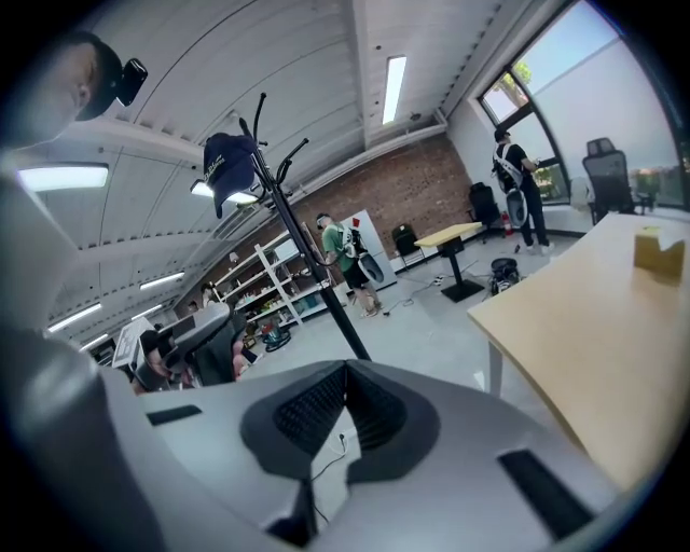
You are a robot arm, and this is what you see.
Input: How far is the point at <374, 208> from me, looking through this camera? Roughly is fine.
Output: Somewhere near 128in.
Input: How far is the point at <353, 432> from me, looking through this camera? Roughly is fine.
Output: Somewhere near 33in.
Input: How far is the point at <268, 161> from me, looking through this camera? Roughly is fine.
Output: Somewhere near 81in.
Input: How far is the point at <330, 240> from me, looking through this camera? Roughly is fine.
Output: Somewhere near 82in.
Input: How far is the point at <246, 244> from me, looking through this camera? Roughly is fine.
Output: Somewhere near 151in.
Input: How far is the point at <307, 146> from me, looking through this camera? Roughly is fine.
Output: Somewhere near 86in.
